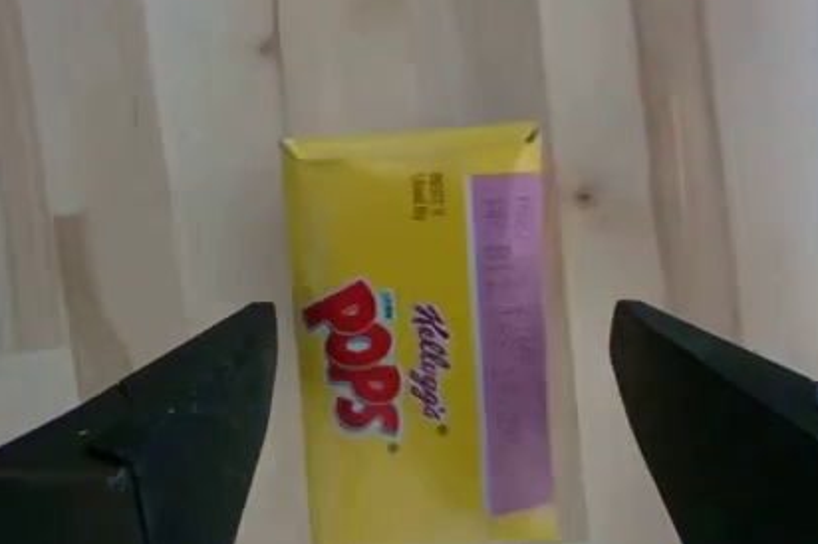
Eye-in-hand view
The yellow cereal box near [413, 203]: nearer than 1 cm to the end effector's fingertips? no
